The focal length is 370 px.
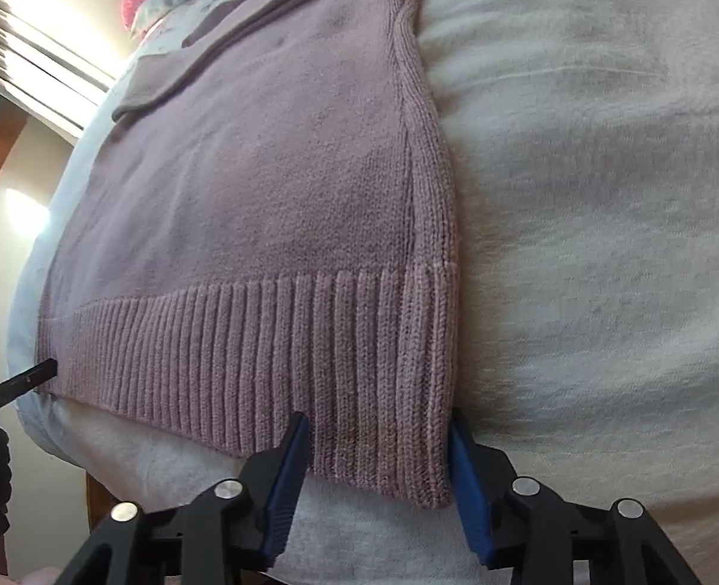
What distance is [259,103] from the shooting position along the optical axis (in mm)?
203

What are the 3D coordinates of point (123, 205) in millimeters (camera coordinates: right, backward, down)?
(-207, -266, -80)

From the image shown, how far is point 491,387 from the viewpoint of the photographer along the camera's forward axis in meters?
0.10

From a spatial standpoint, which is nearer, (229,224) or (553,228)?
(553,228)

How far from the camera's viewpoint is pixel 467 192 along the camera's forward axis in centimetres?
12.0

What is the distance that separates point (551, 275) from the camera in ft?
0.32

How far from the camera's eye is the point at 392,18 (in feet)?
0.54

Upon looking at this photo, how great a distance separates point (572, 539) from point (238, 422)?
12.4 cm

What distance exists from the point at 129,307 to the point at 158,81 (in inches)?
15.02

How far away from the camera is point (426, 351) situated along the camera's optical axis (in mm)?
105

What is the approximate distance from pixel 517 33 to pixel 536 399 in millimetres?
164

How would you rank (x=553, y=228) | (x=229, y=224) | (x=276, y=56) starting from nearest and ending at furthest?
(x=553, y=228)
(x=229, y=224)
(x=276, y=56)

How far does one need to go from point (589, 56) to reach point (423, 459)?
17.4 cm

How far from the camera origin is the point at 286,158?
0.540 ft

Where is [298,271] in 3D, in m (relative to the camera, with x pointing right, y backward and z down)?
(-0.023, -0.138, -0.008)

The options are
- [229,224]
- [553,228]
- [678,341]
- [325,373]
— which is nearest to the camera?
[678,341]

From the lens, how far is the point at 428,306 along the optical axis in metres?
0.11

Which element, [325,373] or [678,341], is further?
[325,373]

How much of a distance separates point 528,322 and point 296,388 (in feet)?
0.27

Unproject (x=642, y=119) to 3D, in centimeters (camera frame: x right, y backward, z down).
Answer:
(10.1, -9.2, -6.7)

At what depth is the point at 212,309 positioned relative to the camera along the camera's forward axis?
15.7 cm

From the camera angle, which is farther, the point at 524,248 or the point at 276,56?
the point at 276,56

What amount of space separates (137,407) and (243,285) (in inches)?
4.08
